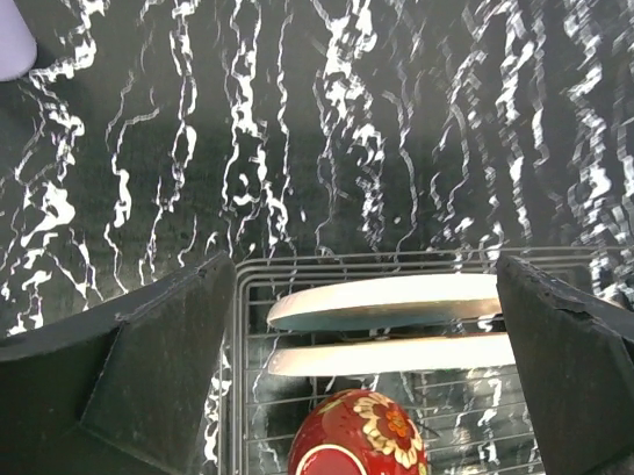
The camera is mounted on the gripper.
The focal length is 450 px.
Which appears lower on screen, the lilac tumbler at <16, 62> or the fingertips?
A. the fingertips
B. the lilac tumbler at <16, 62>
A.
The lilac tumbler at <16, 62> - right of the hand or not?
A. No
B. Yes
A.
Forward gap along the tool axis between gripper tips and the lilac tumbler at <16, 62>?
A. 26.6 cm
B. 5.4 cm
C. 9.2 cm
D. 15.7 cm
A.
